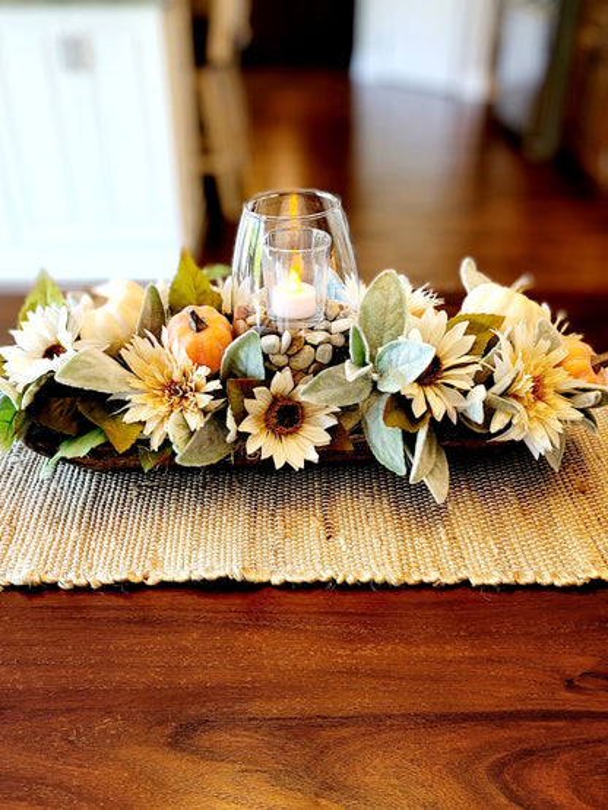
- In this picture, how far from the camera is the small decorative pumpkin at x=503, y=303?
A) 95.9 centimeters B) 50.9 centimeters C) 27.0 centimeters
- A
- Are the camera and point x=440, y=383 less than 160 centimeters apart?
A) No B) Yes
- B
- is the lit candle at x=293, y=298 closer than 40 centimeters to the camera
A) Yes B) No
- B
- What depth does the camera see the inner glass votive holder at x=295, y=275 at?
A) 159.2 centimeters B) 54.7 centimeters C) 93.3 centimeters D) 32.0 centimeters
- C
- Measure the small decorative pumpkin at x=503, y=303 to the inner glass votive holder at x=295, y=275, straight line.
A) 12.0 centimeters B) 18.6 centimeters
- B
- Tell me the distance from the camera to the clear glass candle holder at x=295, y=279.
A) 154.2 centimeters B) 93.2 centimeters
- B
- depth from camera for the cream sunflower at x=531, y=391
A) 139.4 centimeters B) 214.7 centimeters C) 90.5 centimeters
- C
